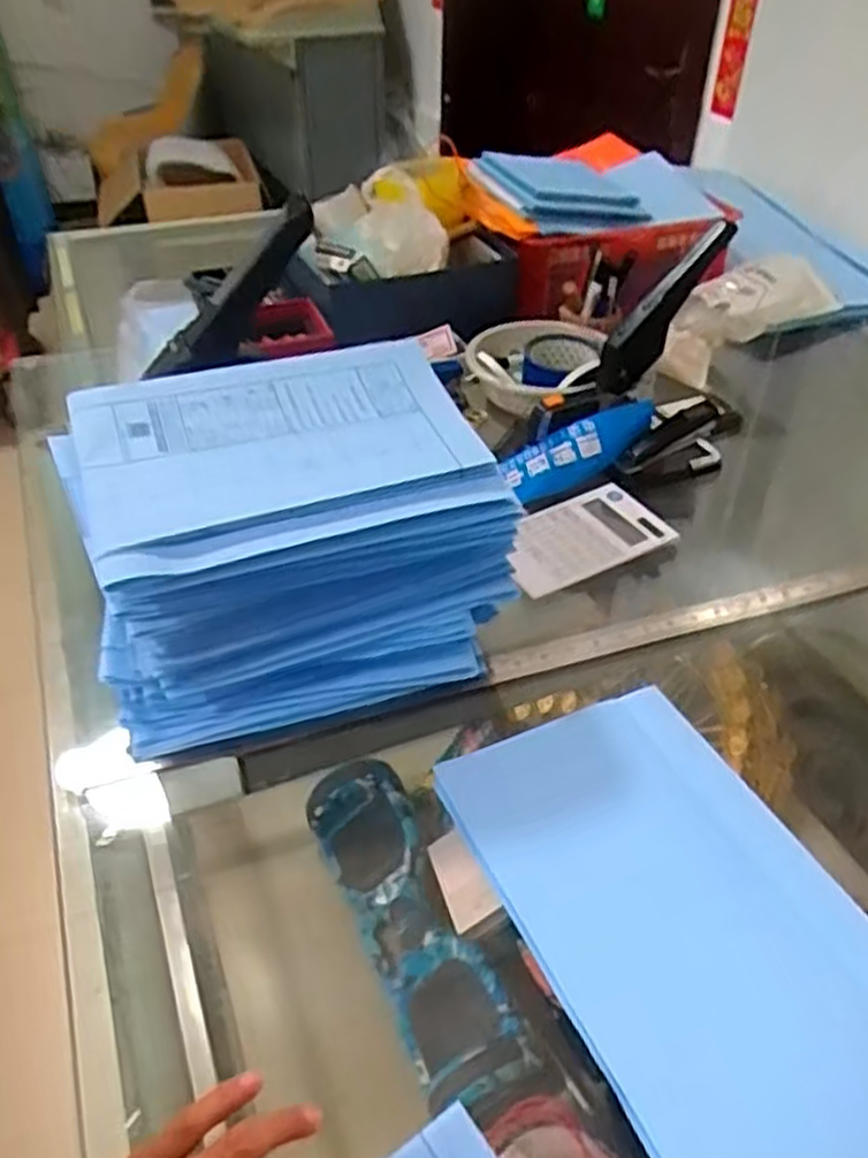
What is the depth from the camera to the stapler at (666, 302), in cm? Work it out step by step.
Opposite edges: (737, 226), (596, 387)
True span across the line of sight ≈ 23.2 cm
Span in pixels = √((737 - 596)² + (387 - 226)²) = 214 px
Focal length ≈ 870 px
Depth = focal length · true span / span in pixels = 870 · 23.2 / 214 = 94.3 cm
